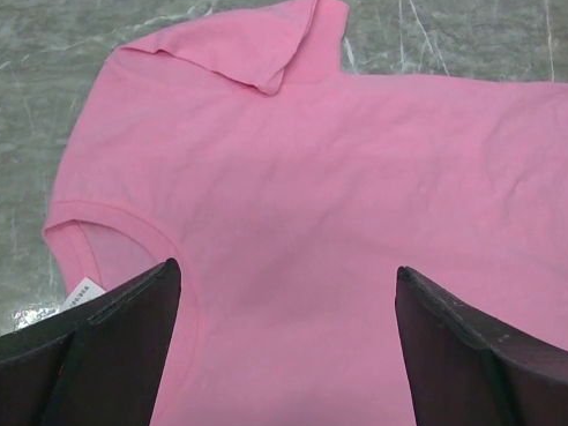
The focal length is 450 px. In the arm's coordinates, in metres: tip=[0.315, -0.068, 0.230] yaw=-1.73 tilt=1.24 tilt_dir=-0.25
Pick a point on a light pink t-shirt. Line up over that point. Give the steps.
Light pink t-shirt: at (294, 178)
Spot straight below the gripper: (220, 337)
Gap right in the image ≈ 0.054 m
Gap up in the image ≈ 0.138 m
Image right, in the arm's axes = (cos(yaw), sin(yaw)) = (cos(-1.73), sin(-1.73)) = (-0.159, -0.987)
Image up, in the arm's axes = (-sin(yaw), cos(yaw)) = (0.987, -0.159)
Move = gap right × image right + gap up × image up = 0.054 × (-0.159, -0.987) + 0.138 × (0.987, -0.159) = (0.128, -0.075) m
New position = tip + move = (0.315, -0.068) + (0.128, -0.075) = (0.443, -0.143) m
Distance to move = √(0.128² + (-0.075)²) = 0.148 m
Lined up already (within 0.02 m)? 0.148 ≥ 0.02, so no
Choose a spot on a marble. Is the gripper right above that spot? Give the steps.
Marble: at (32, 13)
Spot straight below the gripper: (220, 337)
Gap right in the image ≈ -0.181 m
Gap up in the image ≈ 0.261 m
Image right, in the arm's axes = (cos(yaw), sin(yaw)) = (cos(-1.73), sin(-1.73)) = (-0.159, -0.987)
Image up, in the arm's axes = (-sin(yaw), cos(yaw)) = (0.987, -0.159)
Move = gap right × image right + gap up × image up = -0.181 × (-0.159, -0.987) + 0.261 × (0.987, -0.159) = (0.286, 0.137) m
New position = tip + move = (0.315, -0.068) + (0.286, 0.137) = (0.601, 0.069) m
Distance to move = √(0.286² + 0.137²) = 0.317 m
Lined up (within 0.02 m)? 0.317 ≥ 0.02, so no
